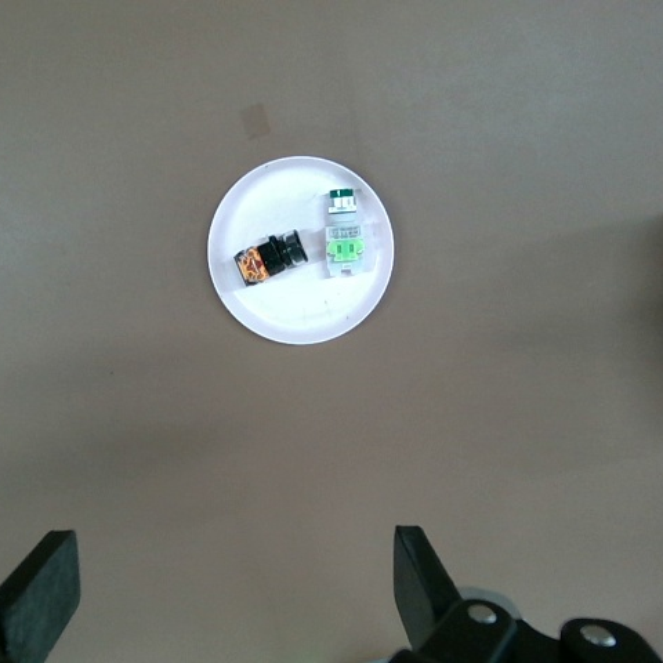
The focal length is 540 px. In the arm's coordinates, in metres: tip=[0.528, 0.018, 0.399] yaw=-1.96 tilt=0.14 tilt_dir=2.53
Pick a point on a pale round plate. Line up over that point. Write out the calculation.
Pale round plate: at (301, 307)
Going straight down, the gripper lands at: (275, 310)
Gap right in the picture ≈ 0.027 m
Gap up in the picture ≈ 0.002 m
Picture right, in the arm's axes = (cos(yaw), sin(yaw)) = (cos(-1.96), sin(-1.96)) = (-0.379, -0.925)
Picture up, in the arm's axes = (-sin(yaw), cos(yaw)) = (0.925, -0.379)
Move = gap right * picture right + gap up * picture up = 0.027 * (-0.379, -0.925) + 0.002 * (0.925, -0.379) = (-0.008, -0.026) m
Goal = tip + move = (0.528, 0.018) + (-0.008, -0.026) = (0.520, -0.008) m
Length of the move = sqrt((-0.008)^2 + (-0.026)^2) = 0.027 m
Lined up before the move (within 0.02 m)? 0.027 >= 0.02, so no
